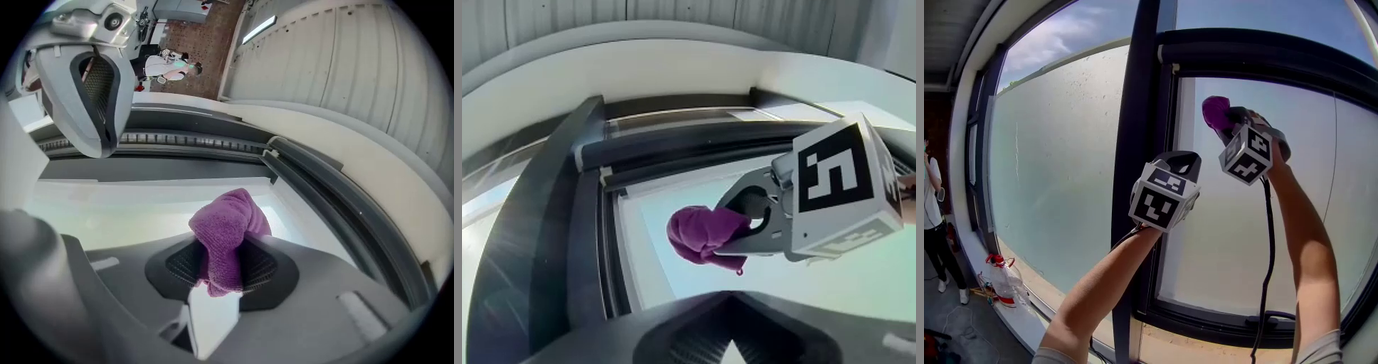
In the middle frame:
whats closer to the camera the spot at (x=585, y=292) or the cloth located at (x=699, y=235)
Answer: the spot at (x=585, y=292)
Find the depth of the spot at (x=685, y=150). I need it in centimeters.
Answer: 29 centimeters
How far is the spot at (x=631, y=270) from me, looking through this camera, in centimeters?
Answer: 20 centimeters
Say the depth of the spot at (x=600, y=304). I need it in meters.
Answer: 0.10 meters
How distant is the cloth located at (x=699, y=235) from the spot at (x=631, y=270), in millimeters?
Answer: 98 millimeters
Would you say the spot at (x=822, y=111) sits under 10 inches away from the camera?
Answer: no
